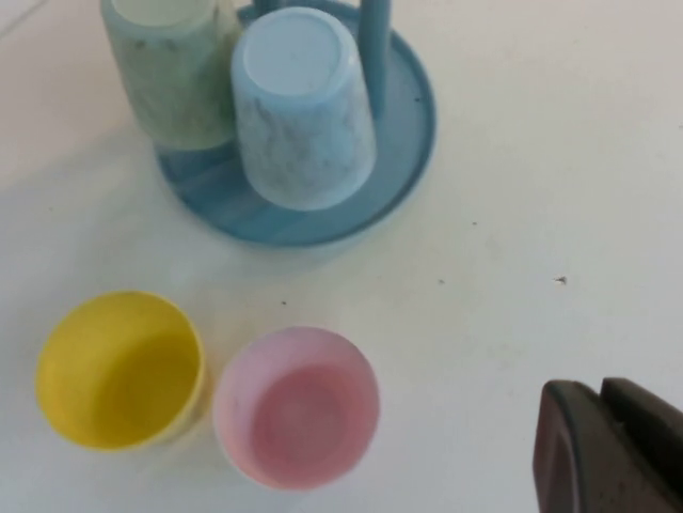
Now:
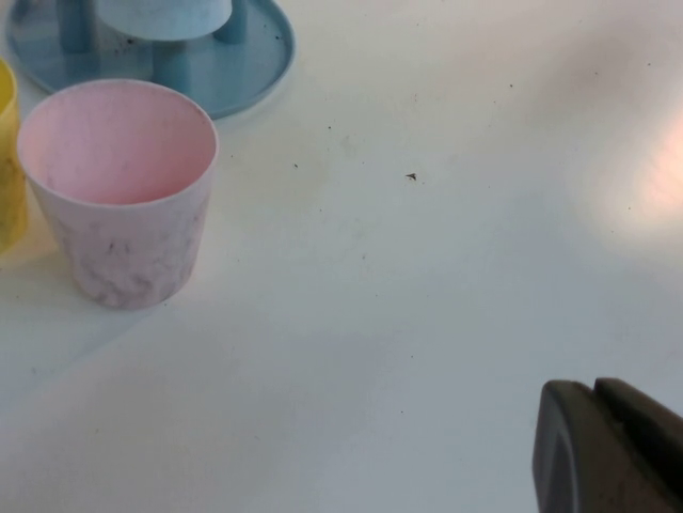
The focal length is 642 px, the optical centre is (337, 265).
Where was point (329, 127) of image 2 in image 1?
[473, 223]
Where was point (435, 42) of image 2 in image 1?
[593, 72]
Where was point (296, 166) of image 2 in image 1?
[441, 280]
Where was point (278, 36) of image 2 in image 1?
[417, 98]
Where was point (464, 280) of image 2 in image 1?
hidden
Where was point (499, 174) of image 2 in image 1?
[656, 266]
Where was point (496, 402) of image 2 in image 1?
out of view
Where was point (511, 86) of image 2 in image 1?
[679, 128]
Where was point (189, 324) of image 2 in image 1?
[357, 477]
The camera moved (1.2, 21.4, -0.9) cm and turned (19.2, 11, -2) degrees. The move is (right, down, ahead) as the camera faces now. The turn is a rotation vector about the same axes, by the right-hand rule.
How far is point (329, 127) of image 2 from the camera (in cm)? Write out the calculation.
In image 1: (473, 223)
Lens distortion: small
Corrected for the turn = (473, 223) rotated by (-19.2, -11, 2) degrees = (347, 444)
Disparity in y = 444 - 127 = 317 px
Pixels from centre = 444 - 265 = 179 px
Depth = (focal length × move down - pixels from centre × move ahead) / disparity = (642 × 21.4 - 179 × (-0.9)) / 317 = (13738.8 - (-161.1)) / 317 = 13899.9 / 317 = 43.8 cm
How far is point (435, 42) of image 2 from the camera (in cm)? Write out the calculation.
In image 1: (593, 72)
Lens distortion: small
Corrected for the turn = (593, 72) rotated by (-19.2, -11, 2) degrees = (453, 304)
Disparity in y = 304 - 42 = 262 px
Pixels from centre = 304 - 265 = 39 px
Depth = (focal length × move down - pixels from centre × move ahead) / disparity = (642 × 21.4 - 39 × (-0.9)) / 262 = (13738.8 - (-35.1)) / 262 = 13773.9 / 262 = 52.6 cm
